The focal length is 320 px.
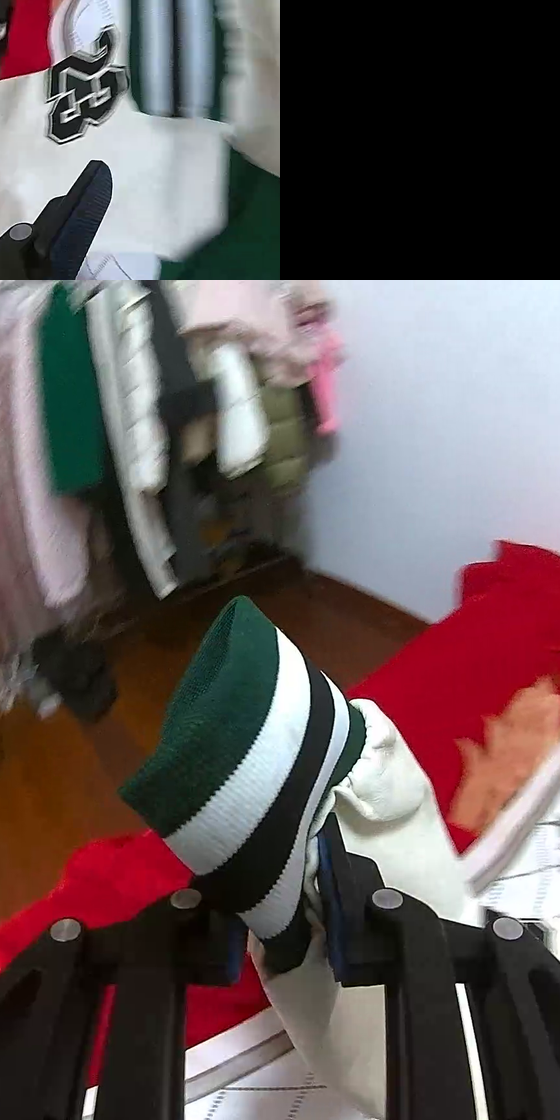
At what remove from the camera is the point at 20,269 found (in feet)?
0.23

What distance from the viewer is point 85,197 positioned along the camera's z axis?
0.10 meters

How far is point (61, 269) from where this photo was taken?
0.272 feet

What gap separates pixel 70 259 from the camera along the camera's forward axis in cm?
8.8

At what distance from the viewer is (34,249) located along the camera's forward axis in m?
0.08
